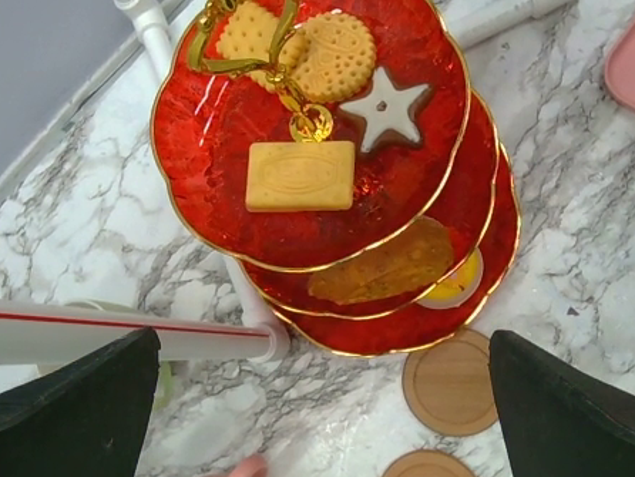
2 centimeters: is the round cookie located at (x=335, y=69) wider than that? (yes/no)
Yes.

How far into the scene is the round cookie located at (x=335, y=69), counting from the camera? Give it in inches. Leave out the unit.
11.1

